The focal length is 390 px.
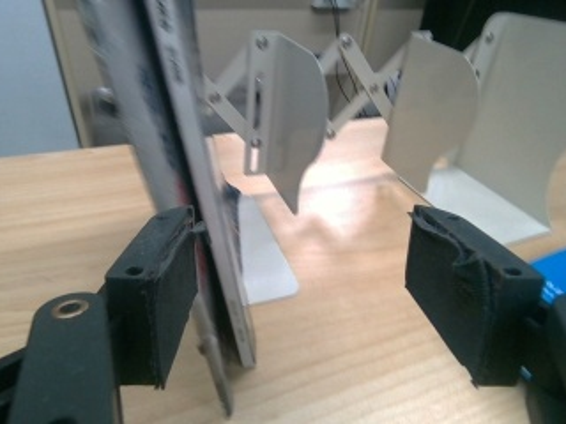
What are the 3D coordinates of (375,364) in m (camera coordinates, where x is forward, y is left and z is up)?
(0.252, -0.060, -0.099)

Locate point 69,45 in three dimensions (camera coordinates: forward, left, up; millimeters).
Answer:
(1267, 729, 572)

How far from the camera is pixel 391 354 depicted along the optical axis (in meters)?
0.259

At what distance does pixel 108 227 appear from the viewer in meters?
0.335

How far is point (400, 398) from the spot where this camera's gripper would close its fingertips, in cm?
17.4

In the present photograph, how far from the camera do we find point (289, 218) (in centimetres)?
36.9

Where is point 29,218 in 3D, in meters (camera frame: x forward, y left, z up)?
(0.335, 0.231, -0.006)

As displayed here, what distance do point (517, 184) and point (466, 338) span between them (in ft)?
1.286

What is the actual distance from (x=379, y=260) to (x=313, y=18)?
1.455 m

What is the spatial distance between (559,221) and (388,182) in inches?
6.81

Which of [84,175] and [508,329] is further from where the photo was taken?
[84,175]

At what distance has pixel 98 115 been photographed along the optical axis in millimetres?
1952

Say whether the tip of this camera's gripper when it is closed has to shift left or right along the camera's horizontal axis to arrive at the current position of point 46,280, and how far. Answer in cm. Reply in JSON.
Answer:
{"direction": "left", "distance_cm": 18.3}

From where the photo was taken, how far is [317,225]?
1.196ft

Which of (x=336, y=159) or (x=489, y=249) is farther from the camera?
(x=336, y=159)

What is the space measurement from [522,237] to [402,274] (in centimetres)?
14.1

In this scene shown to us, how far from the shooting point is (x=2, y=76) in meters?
1.228

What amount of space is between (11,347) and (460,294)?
270 mm

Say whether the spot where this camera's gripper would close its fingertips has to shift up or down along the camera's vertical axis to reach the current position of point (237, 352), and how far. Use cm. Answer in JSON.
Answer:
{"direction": "down", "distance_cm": 8.2}

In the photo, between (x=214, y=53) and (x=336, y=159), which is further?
(x=214, y=53)

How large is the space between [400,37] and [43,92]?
1480mm

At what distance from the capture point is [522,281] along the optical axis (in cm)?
6.9

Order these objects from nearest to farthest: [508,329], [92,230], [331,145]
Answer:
1. [508,329]
2. [92,230]
3. [331,145]

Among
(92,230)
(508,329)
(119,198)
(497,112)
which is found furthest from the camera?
(497,112)

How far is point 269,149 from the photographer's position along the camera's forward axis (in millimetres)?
365

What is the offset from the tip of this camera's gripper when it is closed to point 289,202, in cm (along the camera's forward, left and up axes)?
(22.8, -0.2, 1.6)

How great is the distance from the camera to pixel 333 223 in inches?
14.51
